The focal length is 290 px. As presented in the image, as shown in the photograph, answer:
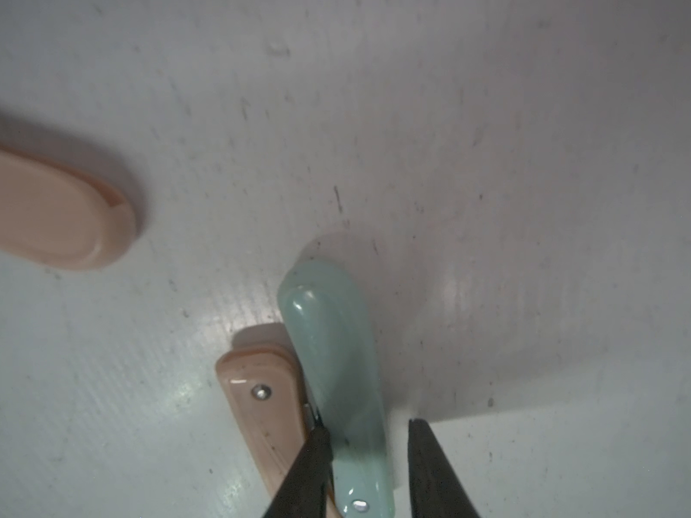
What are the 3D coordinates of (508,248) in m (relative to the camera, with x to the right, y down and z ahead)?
(0.043, -0.002, 0.078)

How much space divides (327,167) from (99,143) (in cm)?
5.2

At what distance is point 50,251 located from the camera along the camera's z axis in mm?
63

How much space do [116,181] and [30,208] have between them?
1.6cm

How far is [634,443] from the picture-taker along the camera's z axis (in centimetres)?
10.4

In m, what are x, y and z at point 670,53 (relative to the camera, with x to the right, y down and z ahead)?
(0.070, -0.042, 0.065)

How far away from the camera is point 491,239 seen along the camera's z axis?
0.077 metres

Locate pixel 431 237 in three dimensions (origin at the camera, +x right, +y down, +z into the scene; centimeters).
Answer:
(2.2, -0.5, 7.6)

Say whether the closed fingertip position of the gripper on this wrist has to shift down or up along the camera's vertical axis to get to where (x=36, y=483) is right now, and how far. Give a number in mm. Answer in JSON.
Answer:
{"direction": "down", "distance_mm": 24}

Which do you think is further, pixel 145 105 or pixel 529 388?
pixel 529 388

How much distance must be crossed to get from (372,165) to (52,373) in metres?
0.111

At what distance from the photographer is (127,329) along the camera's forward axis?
82 mm

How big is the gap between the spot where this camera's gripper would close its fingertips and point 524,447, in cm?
6.2

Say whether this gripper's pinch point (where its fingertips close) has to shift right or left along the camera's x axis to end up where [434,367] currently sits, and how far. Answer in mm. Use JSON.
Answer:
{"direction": "right", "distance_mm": 24}

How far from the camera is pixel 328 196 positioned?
0.072m

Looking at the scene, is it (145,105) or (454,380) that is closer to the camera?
(145,105)

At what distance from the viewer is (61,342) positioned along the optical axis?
3.26 inches

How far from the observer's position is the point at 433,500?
0.060 metres

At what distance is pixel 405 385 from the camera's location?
9.1cm

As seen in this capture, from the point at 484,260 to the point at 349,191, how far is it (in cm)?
4.0

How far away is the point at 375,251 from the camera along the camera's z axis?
7.7 cm

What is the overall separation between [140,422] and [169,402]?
0.56 inches

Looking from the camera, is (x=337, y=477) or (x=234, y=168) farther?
(x=337, y=477)

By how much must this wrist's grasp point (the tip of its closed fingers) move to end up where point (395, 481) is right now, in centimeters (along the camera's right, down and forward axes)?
(1.5, 2.4, 1.4)

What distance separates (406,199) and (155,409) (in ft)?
0.327
